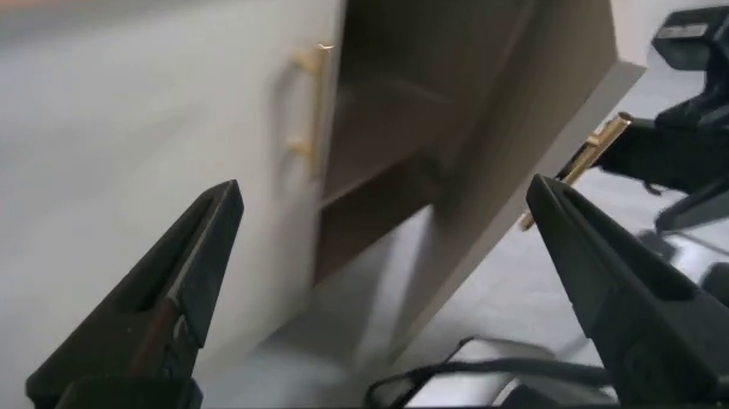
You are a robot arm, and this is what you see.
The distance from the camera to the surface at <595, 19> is 29 centimetres.
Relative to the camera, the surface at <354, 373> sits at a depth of 80 centimetres.
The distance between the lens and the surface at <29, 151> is 19 centimetres.
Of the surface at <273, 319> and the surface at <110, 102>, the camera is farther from the surface at <273, 319>.
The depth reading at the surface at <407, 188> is 92 centimetres.
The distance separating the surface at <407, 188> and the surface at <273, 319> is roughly 44 centimetres.
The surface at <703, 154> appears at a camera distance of 29 centimetres.
